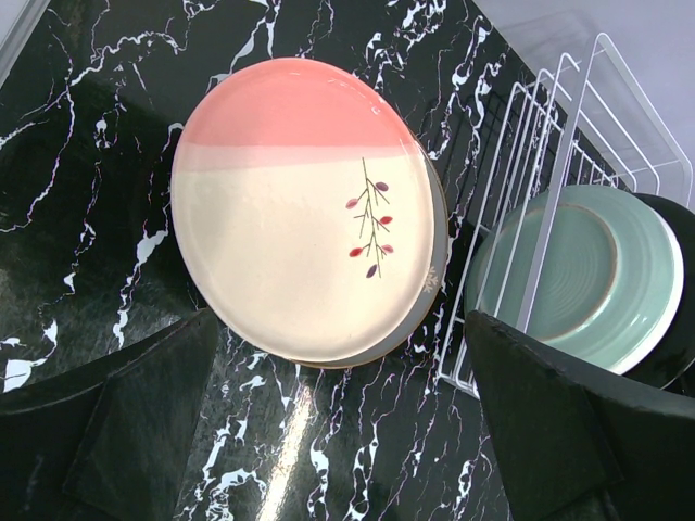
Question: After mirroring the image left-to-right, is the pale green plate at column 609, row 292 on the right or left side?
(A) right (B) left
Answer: B

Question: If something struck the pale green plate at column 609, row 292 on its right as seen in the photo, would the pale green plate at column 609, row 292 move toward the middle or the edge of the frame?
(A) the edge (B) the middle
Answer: B

